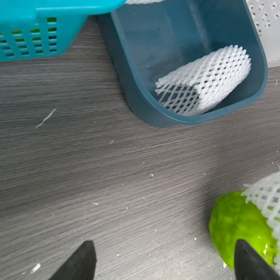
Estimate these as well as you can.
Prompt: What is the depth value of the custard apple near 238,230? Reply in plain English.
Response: Maybe 175 mm.

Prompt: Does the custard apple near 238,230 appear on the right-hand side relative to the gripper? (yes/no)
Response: yes

